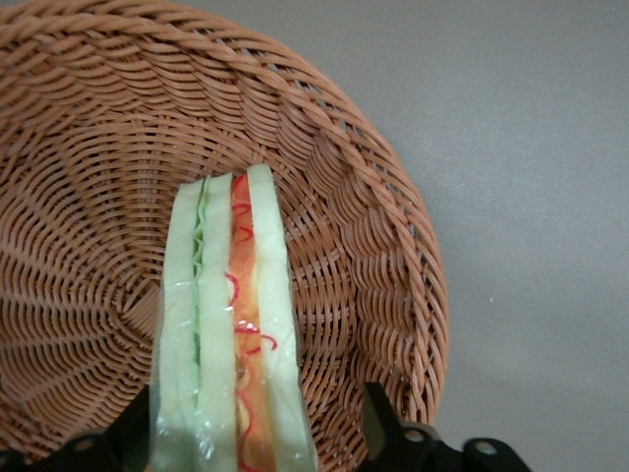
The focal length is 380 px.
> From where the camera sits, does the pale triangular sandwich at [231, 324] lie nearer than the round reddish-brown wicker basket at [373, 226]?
yes
